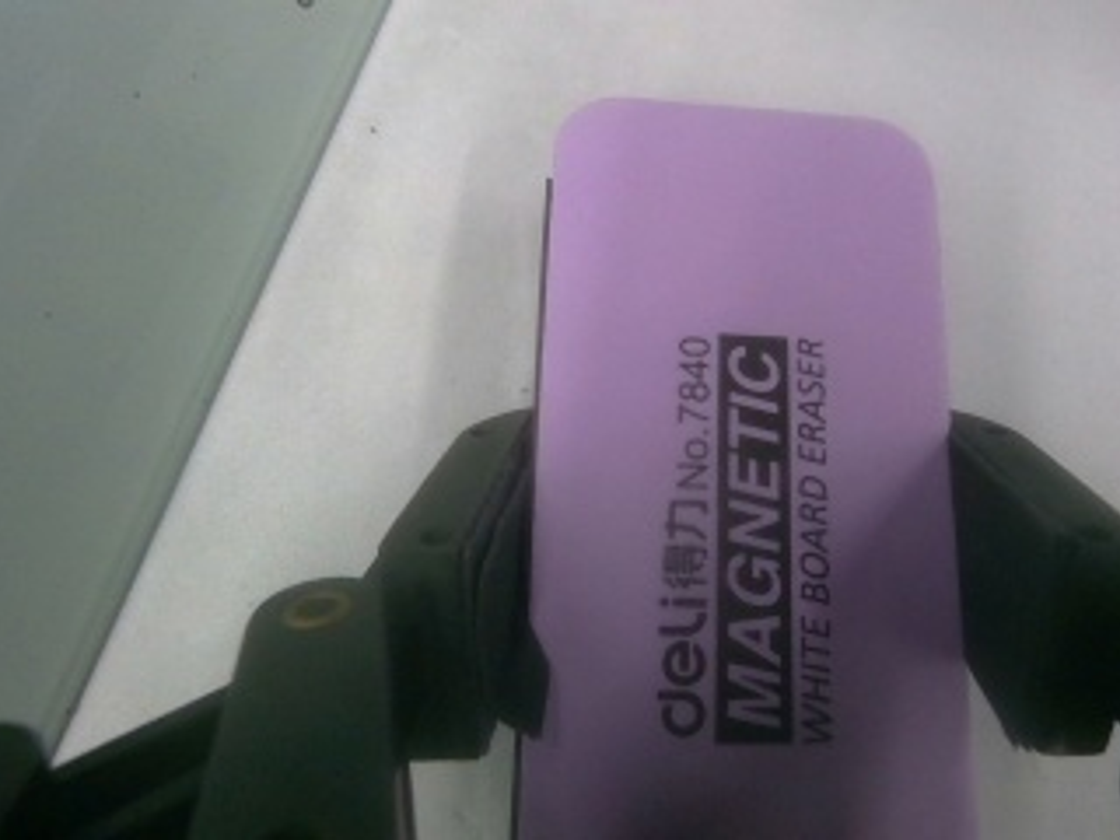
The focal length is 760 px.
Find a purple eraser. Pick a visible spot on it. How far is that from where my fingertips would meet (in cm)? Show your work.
Where the fingertips would meet: at (723, 470), depth ≈ 11.4 cm
Purple eraser: at (747, 628), depth ≈ 7.5 cm
Forward = object depth − fingertip depth = 7.5 − 11.4 = -3.9 cm
Right of the fingertips ≈ -0.1 cm
Down from the fingertips ≈ 1.3 cm
Total distance = √(forward² + right² + down²) = √((-3.9)² + (-0.1)² + 1.3²) = 4.1 cm
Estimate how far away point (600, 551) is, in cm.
7.5
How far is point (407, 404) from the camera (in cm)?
11.5
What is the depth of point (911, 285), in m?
0.084
